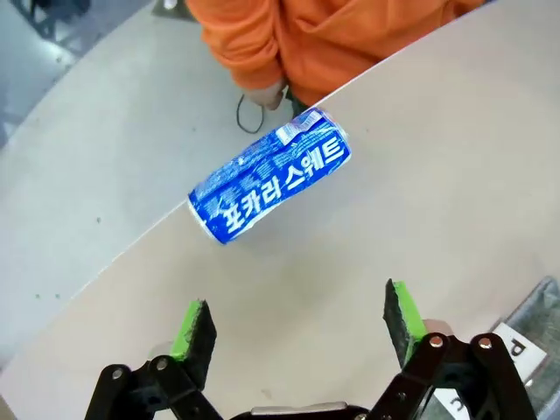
**Question:** If you stretched a string from the surface at (273,381) straight to the blue can located at (269,185), how long would it be?
**Answer:** 18.4 centimeters

**Question:** the surface at (273,381) or the blue can located at (269,185) nearer to camera
**Answer:** the blue can located at (269,185)

**Question:** What's the distance from my viewpoint to the surface at (196,206)?
**Answer:** 22.6 centimeters

